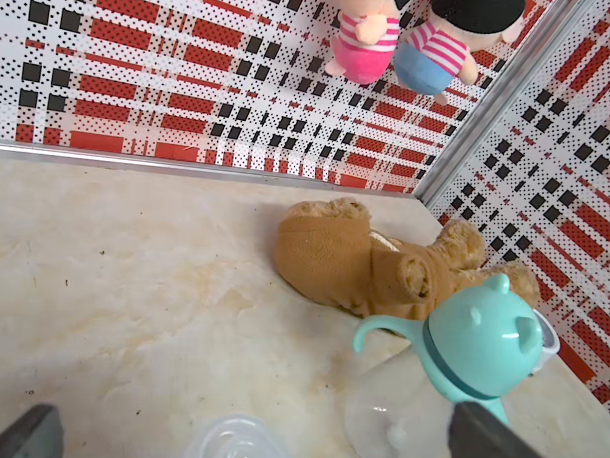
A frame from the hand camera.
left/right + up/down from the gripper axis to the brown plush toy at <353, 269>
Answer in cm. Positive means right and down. (+10.9, +17.9)
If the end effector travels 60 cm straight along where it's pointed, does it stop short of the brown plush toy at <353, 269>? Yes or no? No.
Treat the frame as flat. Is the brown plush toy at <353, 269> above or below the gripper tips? Above.
